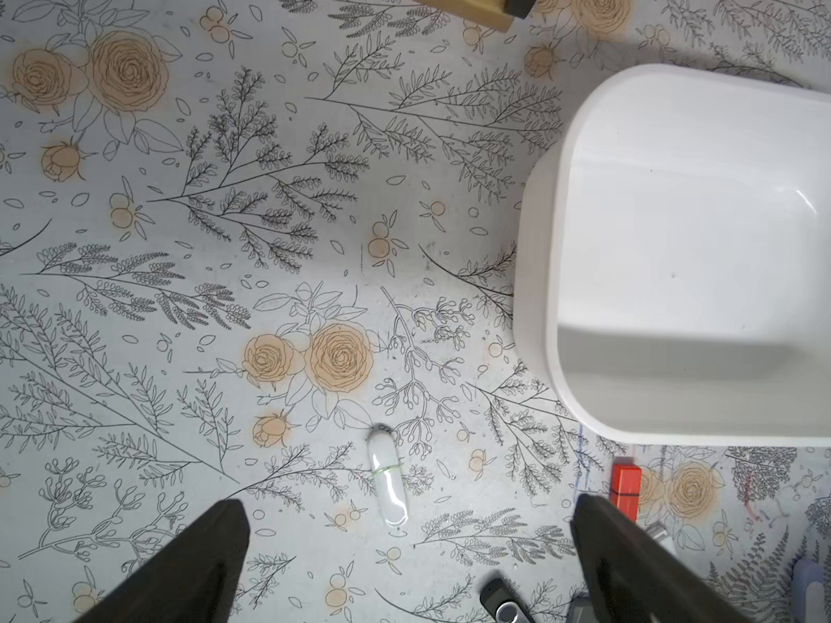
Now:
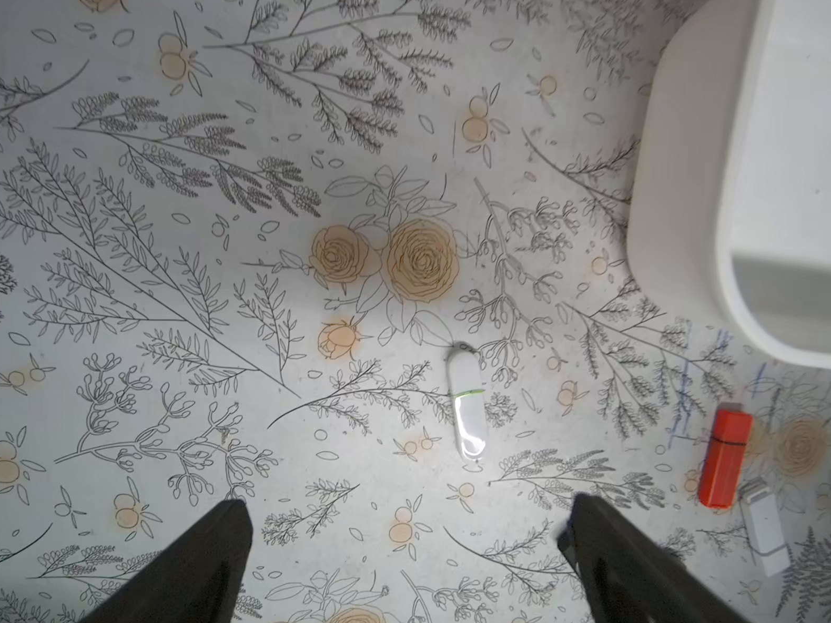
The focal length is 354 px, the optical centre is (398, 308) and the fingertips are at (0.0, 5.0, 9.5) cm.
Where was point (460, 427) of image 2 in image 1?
[384, 498]
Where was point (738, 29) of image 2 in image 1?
[550, 190]
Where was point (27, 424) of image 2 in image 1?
out of view
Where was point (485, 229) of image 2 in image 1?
[394, 327]
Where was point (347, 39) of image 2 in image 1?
[267, 186]
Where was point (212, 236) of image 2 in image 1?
[157, 351]
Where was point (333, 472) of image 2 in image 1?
[272, 547]
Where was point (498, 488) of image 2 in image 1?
[423, 549]
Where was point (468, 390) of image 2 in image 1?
[387, 466]
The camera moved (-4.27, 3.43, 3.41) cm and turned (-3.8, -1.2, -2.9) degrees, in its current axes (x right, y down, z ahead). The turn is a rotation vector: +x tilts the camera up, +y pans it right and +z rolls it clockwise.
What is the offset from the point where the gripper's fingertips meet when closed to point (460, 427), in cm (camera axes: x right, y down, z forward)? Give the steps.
Same point in image 1: (384, 498)
Lens distortion: small
Without the rotation = (384, 498) rotated by (3.8, 1.2, 2.9) degrees = (383, 468)
Disparity in x = 383 - 460 = -77 px
Pixels from centre = 383 - 398 = -15 px
Depth = (focal length × move right - pixels from centre × move ahead) / disparity = (354 × (-4.27) - (-15) × 3.41) / (-77) = (-1511.58 - (-51.15)) / (-77) = -1460.43 / (-77) = 19.0 cm
Right of the camera ≈ 3.3 cm
Down from the camera ≈ 6.0 cm
From the fingertips = (right, down, depth) - fingertips = (3.3, 6.0, 19.0) - (0.0, 5.0, 9.5) = (3.3, 1.0, 9.5) cm
Is that point where the fingertips would close? no
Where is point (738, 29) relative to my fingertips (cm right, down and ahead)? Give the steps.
Same point in image 1: (550, 190)
Lens distortion: small
Without the rotation = (550, 190) rotated by (3.8, 1.2, 2.9) degrees = (569, 170)
Disparity in x = 569 - 738 = -169 px
Pixels from centre = 569 - 398 = 171 px
Depth = (focal length × move right - pixels from centre × move ahead) / disparity = (354 × (-4.27) - 171 × 3.41) / (-169) = (-1511.58 - 583.11) / (-169) = -2094.69 / (-169) = 12.4 cm
Right of the camera ≈ 11.9 cm
Down from the camera ≈ -9.2 cm
From the fingertips = (right, down, depth) - fingertips = (11.9, -9.2, 12.4) - (0.0, 5.0, 9.5) = (11.9, -14.2, 2.9) cm
Is that point where the fingertips would close? no
